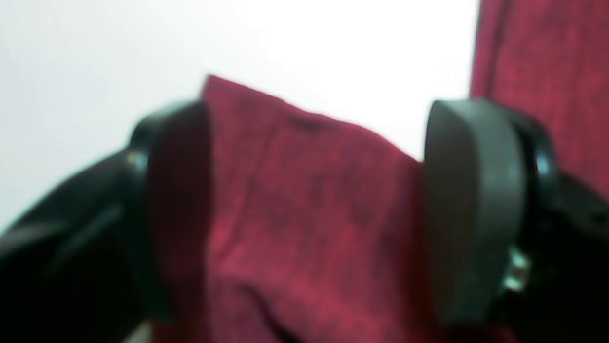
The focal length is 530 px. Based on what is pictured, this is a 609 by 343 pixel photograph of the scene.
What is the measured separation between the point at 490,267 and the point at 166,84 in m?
0.098

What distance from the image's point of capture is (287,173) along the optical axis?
13.7 centimetres

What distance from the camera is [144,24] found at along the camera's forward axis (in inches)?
5.78

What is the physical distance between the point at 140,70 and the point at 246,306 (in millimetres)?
69

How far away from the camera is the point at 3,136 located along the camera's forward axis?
0.483 feet

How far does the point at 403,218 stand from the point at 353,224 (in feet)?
0.042

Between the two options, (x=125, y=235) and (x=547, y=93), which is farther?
(x=547, y=93)

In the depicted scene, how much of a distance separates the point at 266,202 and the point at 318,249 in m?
0.018

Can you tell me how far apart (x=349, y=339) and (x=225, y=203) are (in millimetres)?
45

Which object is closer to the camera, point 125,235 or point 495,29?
point 125,235

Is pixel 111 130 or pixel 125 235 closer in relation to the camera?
pixel 125 235

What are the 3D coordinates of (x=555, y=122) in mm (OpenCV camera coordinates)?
(65, -13, 134)

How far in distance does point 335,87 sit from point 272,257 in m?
0.047

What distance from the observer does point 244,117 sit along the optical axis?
0.138 metres

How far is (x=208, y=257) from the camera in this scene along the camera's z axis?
130mm

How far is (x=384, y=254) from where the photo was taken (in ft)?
0.437

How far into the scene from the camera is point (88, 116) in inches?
5.73

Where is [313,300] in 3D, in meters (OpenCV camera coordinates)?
(0.002, 0.031, 0.127)

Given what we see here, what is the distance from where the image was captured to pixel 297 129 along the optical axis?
0.448ft

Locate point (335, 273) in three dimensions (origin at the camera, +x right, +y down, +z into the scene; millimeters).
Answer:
(8, 26, 133)

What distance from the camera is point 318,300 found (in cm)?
12.8
